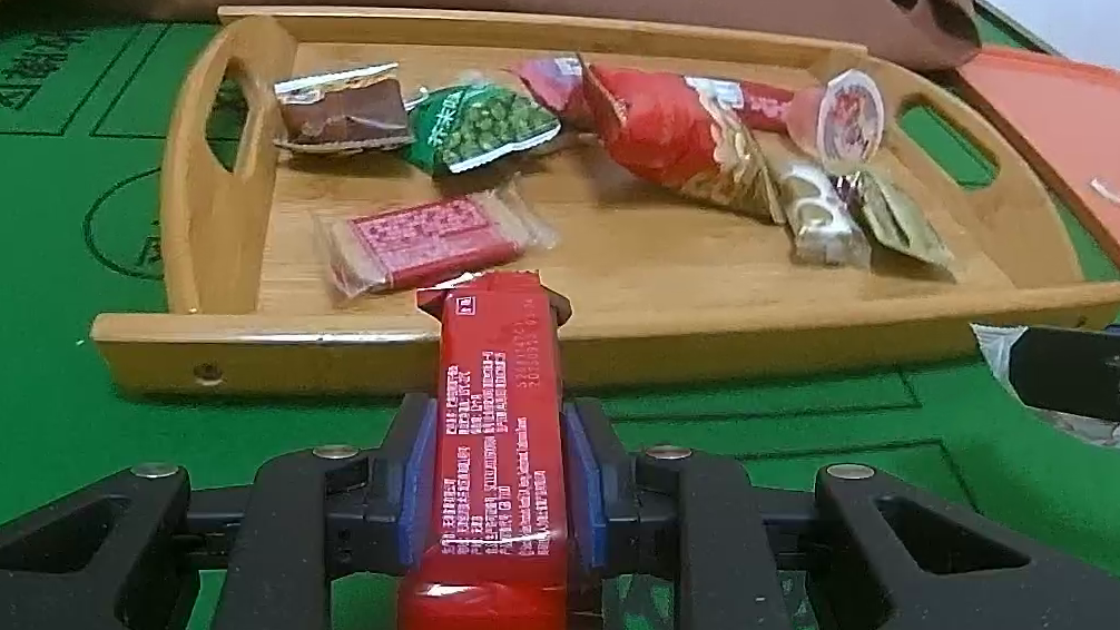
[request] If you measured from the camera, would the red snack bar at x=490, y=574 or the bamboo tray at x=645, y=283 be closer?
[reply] the red snack bar
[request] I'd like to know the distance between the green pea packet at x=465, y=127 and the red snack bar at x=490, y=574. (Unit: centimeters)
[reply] 21.4 cm
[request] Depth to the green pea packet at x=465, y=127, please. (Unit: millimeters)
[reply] 304 mm
